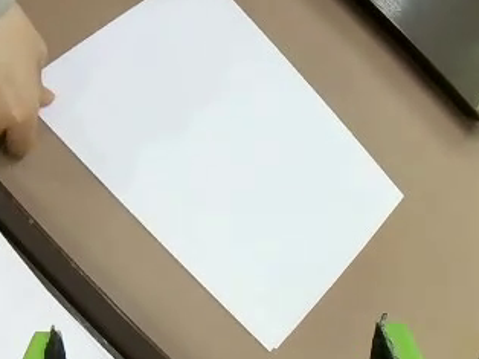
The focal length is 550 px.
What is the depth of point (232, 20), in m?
0.528
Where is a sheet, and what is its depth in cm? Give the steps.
Pixel: (180, 104)
Edges: (106, 26), (339, 276)
Span in pixels = sqrt((339 - 106)^2 + (276 - 26)^2) = 342 px
Real span: about 30.4 cm
Depth = focal length * real span / span in pixels = 550 * 30.4 / 342 = 48.9 cm
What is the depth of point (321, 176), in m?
0.502
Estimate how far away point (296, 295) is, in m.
0.453
